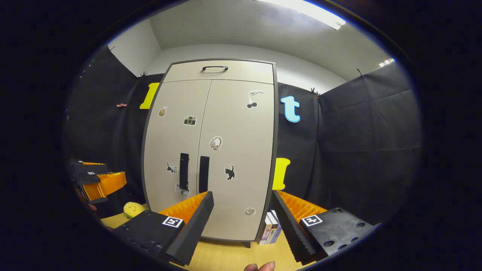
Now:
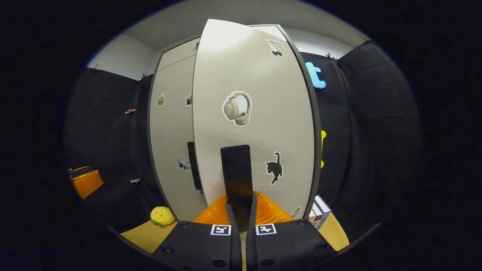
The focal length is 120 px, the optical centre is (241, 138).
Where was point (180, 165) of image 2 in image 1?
[168, 168]
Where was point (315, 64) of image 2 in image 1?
[296, 99]
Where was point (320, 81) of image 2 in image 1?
[295, 115]
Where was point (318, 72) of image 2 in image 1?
[296, 107]
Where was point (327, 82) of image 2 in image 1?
[301, 117]
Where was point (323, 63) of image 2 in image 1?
[304, 98]
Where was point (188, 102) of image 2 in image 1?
[185, 122]
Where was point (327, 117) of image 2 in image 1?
[293, 148]
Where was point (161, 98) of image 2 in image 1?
[162, 110]
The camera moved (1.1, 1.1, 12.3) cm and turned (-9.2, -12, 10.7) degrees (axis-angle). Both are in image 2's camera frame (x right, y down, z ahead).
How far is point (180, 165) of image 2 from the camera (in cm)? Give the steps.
In image 1: (168, 168)
Lens distortion: too large to triangulate
Estimated depth ≈ 30.2 cm
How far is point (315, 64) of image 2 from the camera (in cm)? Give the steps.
In image 1: (296, 99)
Lens distortion: too large to triangulate
Estimated depth ≈ 59.2 cm
